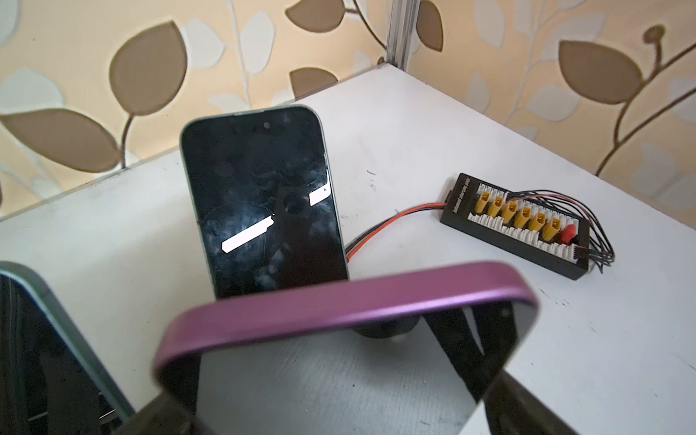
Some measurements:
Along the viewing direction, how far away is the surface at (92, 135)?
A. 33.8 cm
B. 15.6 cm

A. 33.8 cm

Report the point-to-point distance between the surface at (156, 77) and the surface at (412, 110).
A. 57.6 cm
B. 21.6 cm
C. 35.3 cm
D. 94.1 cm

C. 35.3 cm

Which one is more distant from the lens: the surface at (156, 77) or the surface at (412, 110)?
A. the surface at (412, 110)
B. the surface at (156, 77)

A. the surface at (412, 110)

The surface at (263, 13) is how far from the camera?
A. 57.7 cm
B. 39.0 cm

B. 39.0 cm

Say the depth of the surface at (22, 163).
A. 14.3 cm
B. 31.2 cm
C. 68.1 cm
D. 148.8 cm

B. 31.2 cm

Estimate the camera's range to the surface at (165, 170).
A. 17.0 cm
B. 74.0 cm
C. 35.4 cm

C. 35.4 cm

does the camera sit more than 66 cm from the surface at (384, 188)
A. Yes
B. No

B. No

